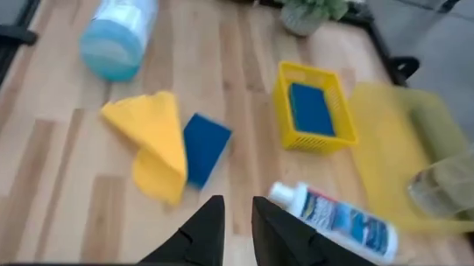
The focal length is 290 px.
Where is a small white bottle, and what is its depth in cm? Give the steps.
Location: (363, 233)
Edge pixels: (271, 188), (396, 250)
Apparent size = √((396 − 271)² + (250 − 188)²) = 140 px
Physical size ≈ 18.3 cm
Depth = focal length × physical size ÷ apparent size = 290 × 18.3 ÷ 140 = 37.9 cm
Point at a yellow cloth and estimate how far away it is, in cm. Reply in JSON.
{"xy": [143, 115], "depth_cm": 39.6}
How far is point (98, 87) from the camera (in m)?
0.427
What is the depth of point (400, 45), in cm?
261.6
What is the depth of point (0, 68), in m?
0.399
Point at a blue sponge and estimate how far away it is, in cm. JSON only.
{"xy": [310, 110], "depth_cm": 46.4}
